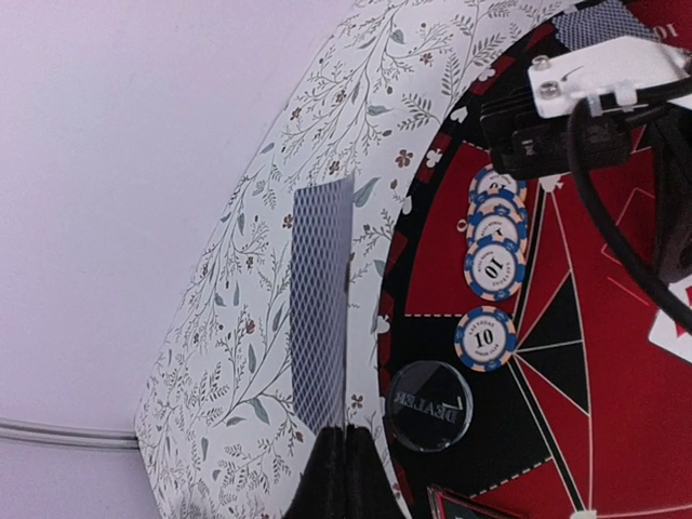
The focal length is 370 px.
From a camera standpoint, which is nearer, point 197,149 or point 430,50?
point 430,50

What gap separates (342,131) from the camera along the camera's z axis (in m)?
0.354

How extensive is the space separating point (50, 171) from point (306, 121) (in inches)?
12.18

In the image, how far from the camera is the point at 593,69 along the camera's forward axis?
8.9cm

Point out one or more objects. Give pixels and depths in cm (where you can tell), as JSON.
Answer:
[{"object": "blue-backed card", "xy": [322, 313]}, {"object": "mat", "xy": [437, 270], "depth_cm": 24.4}, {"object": "dealer disc", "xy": [429, 404], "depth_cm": 21.4}]

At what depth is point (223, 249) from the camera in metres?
0.456

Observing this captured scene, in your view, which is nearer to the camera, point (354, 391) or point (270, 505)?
point (354, 391)

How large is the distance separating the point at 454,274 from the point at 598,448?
5.57 inches

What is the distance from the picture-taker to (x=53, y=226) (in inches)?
13.91

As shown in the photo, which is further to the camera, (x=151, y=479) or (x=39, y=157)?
(x=151, y=479)

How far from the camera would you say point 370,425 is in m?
0.249

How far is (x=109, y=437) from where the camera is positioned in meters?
0.536

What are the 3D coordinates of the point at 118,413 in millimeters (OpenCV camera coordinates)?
(-408, 288, 543)

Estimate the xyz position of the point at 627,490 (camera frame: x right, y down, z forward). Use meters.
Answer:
(0.149, 0.123, 0.125)

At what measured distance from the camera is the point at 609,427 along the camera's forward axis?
14.5 cm

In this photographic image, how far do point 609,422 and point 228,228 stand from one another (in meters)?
0.443

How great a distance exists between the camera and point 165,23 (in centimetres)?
31.8

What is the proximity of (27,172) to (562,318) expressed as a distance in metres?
0.515
